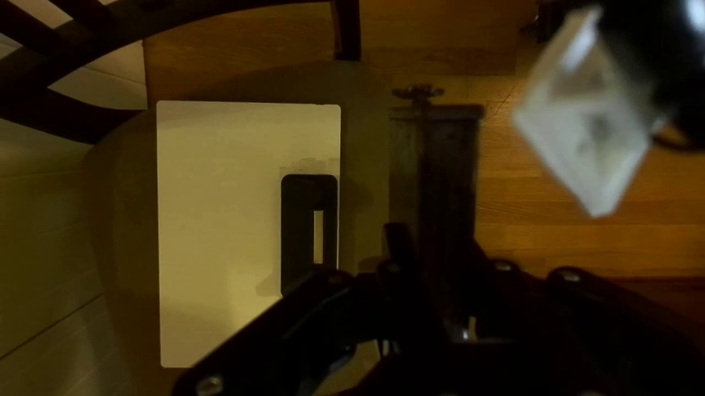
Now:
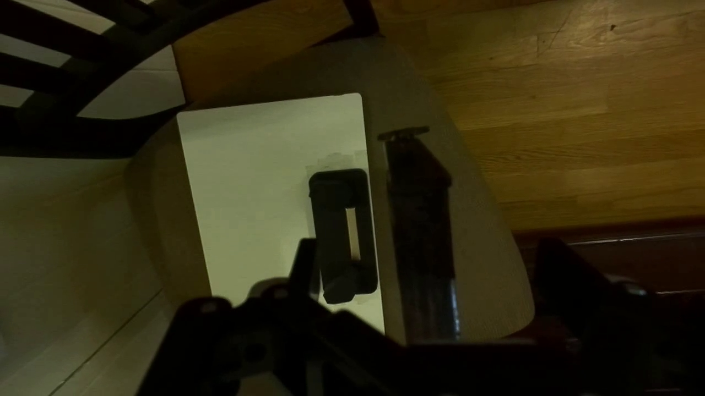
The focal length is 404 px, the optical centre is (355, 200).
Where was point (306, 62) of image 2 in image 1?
[292, 73]
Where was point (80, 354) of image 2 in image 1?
out of view
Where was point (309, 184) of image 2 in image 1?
[281, 184]
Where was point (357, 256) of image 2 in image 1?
[319, 260]
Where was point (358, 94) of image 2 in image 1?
[338, 106]
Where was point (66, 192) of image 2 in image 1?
[10, 174]
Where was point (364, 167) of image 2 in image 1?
[336, 174]
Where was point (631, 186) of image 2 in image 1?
[560, 245]
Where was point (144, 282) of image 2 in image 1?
[73, 290]
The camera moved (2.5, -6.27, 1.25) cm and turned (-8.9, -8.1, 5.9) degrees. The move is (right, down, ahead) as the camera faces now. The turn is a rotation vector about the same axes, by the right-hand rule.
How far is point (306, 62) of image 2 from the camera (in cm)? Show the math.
Match in image 1: (292, 73)
Lens distortion: small
Corrected for the turn = (292, 73) rotated by (8.9, 8.1, -5.9) degrees = (331, 7)
Parallax in y = 7 − 62 = -55 px
Pixels from centre = 7 − 200 = -193 px
Depth = (focal length × move down − pixels from centre × move ahead) ÷ parallax = (404 × (-6.27) − (-193) × 1.25) ÷ (-55) = (-2533.08 − (-241.25)) ÷ (-55) = -2291.83 ÷ (-55) = 41.7 cm
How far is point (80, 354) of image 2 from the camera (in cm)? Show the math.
Match in image 1: out of view, so can't triangulate
Depth by eye ≈ 53.3 cm
